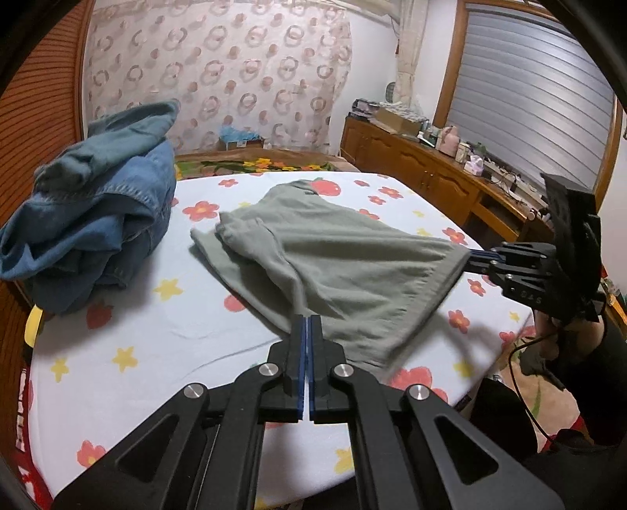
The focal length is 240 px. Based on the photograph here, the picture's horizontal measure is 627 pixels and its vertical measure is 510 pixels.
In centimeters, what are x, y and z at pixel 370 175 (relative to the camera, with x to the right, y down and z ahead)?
(15.0, -21.8, 55.0)

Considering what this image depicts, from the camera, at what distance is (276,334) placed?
198 millimetres

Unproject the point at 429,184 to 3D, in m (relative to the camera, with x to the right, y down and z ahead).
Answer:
(0.831, -0.549, 1.456)

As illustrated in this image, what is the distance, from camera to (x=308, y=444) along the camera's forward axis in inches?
5.22

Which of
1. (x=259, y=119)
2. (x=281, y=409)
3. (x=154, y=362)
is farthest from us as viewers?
(x=259, y=119)

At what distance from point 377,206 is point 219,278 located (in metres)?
0.31

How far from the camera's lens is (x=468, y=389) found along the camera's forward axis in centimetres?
17.2

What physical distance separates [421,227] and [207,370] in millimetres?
388

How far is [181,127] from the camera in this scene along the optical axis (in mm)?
1564

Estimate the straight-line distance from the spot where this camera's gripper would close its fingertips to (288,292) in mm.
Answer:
79

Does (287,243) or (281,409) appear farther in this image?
(287,243)

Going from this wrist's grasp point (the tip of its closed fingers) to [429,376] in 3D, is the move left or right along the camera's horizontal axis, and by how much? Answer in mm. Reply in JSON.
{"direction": "right", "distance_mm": 110}

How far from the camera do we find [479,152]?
131.6cm

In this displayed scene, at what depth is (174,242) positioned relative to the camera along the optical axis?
26.1cm

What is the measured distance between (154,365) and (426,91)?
251.9 cm

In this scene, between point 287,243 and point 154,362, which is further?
point 287,243

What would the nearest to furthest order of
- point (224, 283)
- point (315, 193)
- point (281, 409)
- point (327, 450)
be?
1. point (281, 409)
2. point (327, 450)
3. point (224, 283)
4. point (315, 193)

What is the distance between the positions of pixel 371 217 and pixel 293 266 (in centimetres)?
21.3

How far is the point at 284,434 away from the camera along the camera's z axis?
0.445 ft

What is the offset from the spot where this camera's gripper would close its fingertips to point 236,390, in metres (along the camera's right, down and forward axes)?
(-0.022, 0.004, -0.067)

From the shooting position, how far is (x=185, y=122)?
1554 mm

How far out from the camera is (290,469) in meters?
0.12

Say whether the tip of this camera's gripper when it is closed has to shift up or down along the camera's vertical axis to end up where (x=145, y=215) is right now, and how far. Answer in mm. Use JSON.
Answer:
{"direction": "up", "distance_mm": 74}

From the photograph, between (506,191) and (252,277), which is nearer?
(252,277)

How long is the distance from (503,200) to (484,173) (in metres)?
0.42

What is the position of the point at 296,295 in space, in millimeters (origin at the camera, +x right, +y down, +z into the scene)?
(-11, 27, 204)

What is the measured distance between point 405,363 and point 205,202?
0.34m
